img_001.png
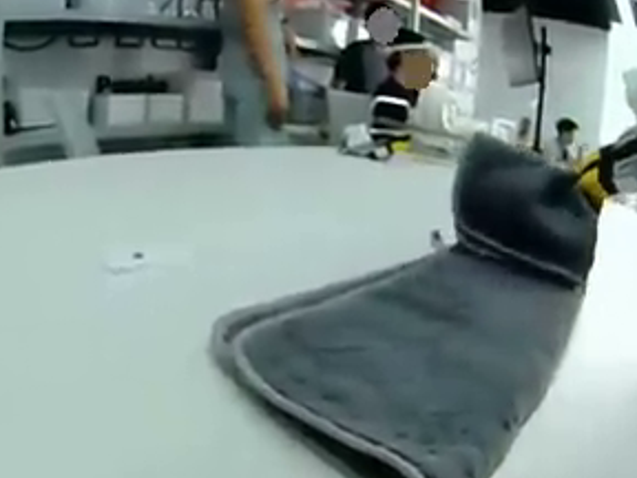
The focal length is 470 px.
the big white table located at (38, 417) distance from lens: 0.18 m
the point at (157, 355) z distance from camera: 0.25 m
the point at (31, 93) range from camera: 1.92 m
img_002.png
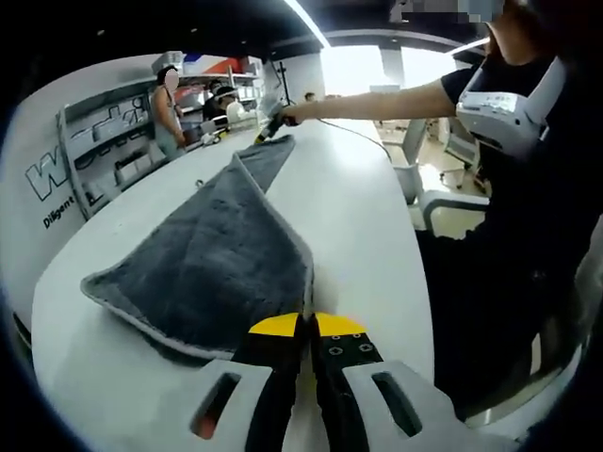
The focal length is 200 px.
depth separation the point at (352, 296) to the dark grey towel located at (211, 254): 0.05 m
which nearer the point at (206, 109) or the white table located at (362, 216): the white table located at (362, 216)
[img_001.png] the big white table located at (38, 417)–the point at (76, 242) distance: 0.26 m
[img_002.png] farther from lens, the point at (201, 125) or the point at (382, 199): the point at (201, 125)
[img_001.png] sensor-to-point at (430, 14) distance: 3.82 m
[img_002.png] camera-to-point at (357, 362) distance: 0.07 m
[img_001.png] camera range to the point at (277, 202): 0.64 m
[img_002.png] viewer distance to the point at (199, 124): 2.91 m
